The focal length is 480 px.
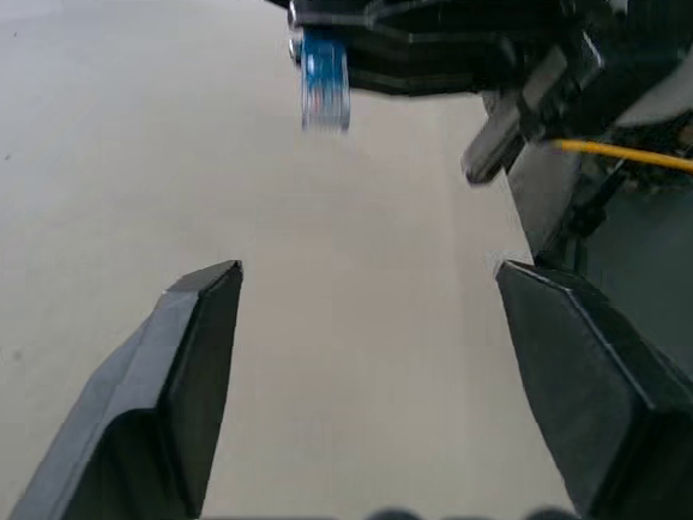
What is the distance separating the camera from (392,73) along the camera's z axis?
129 mm

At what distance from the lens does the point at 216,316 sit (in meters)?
0.081

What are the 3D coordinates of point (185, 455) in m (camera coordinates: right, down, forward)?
(-0.023, 0.028, 0.066)

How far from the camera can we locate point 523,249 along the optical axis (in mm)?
284

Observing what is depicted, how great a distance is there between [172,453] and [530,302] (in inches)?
2.65

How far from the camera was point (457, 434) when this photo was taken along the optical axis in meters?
0.147

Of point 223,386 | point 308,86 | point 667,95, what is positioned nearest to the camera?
point 223,386

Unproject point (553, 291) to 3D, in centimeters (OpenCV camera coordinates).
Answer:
(3.6, 0.6, 8.3)

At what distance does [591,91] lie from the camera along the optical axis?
123 mm

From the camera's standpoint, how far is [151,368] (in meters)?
0.064

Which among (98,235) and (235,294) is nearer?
(235,294)

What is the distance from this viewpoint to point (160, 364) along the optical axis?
6.4 centimetres

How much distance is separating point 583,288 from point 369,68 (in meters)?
0.078

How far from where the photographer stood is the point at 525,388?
0.300 feet

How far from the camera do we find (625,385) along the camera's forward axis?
6.5 cm

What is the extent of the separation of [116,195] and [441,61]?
5.37 inches

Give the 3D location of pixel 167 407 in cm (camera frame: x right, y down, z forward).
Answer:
(-2.3, 1.9, 6.1)

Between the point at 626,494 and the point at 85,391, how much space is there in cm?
7.6

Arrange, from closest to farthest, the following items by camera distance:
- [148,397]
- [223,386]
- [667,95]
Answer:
[148,397] → [223,386] → [667,95]

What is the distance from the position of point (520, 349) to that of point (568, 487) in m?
0.026

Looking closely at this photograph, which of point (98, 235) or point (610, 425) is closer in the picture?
point (610, 425)

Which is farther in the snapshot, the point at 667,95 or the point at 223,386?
the point at 667,95
